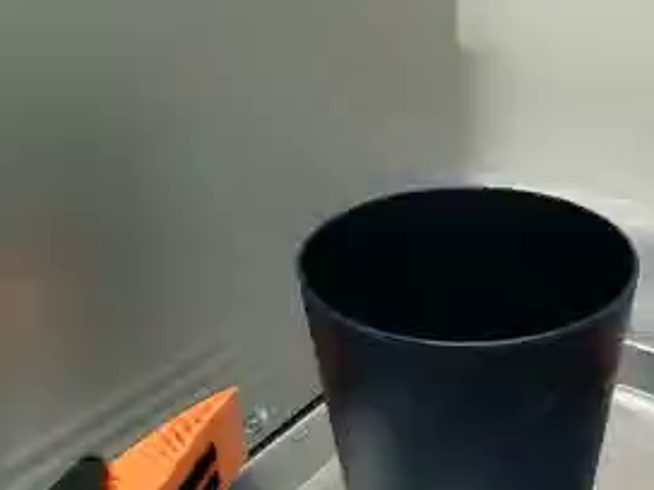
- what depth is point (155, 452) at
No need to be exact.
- The camera is 14 cm from point (155, 452).
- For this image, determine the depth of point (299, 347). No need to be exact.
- I'd say 29 cm.
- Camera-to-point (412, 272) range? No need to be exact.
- I'd estimate 19 cm.
